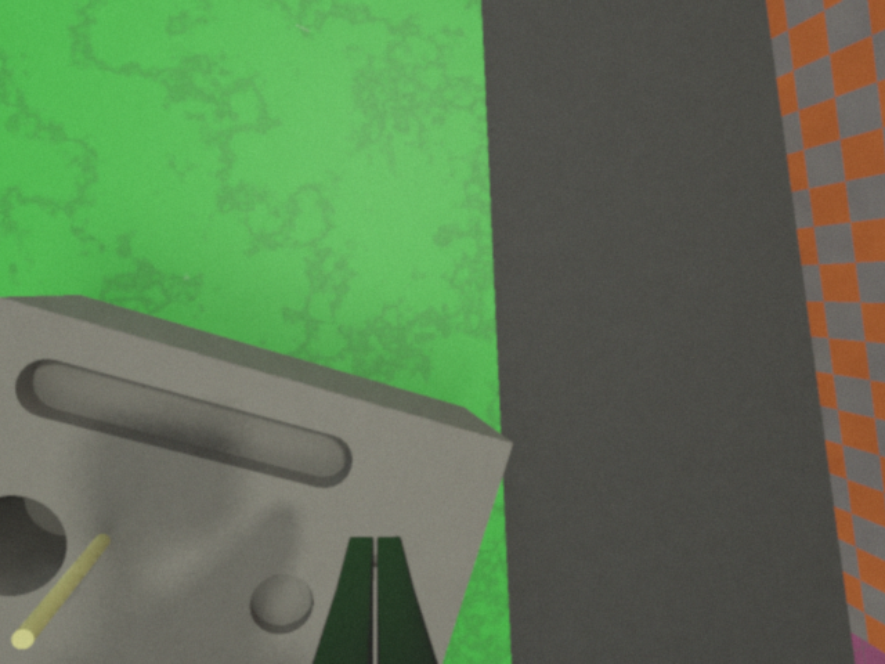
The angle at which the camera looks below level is 75°.
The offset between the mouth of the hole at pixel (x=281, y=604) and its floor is 0.6cm.
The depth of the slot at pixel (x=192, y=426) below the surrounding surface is 1.4cm.
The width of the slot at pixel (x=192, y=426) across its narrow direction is 2.2cm.
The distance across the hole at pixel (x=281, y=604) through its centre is 2.5cm.
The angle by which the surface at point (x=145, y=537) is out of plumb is 90°.
